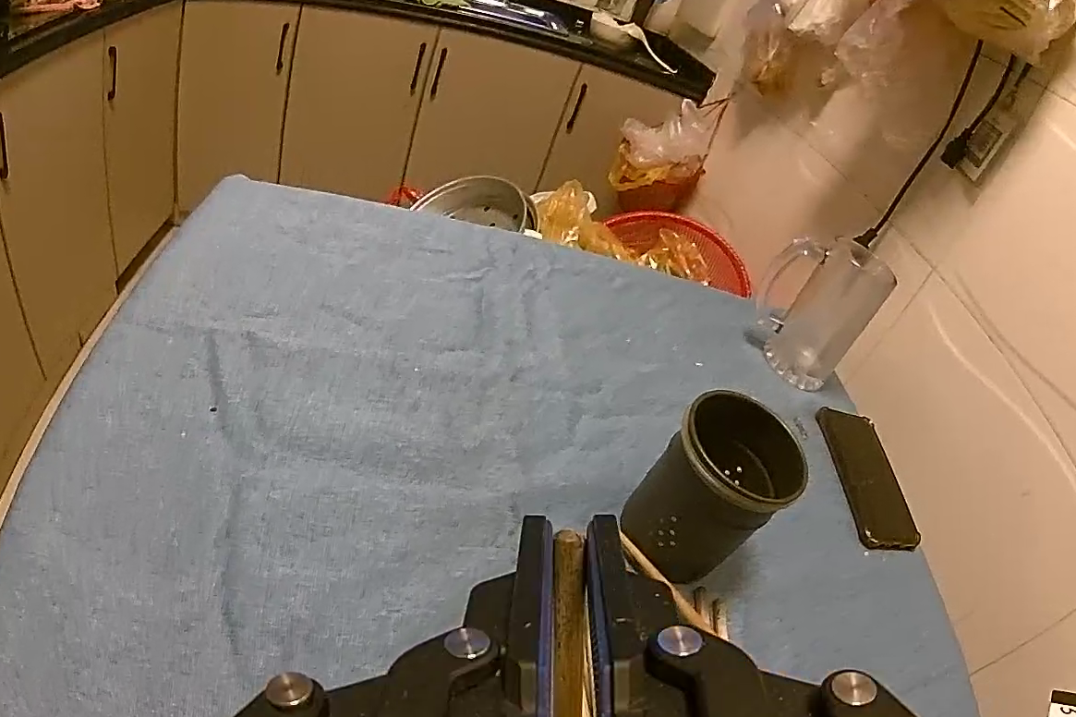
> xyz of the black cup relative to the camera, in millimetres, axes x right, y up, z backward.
(76, -40, -287)
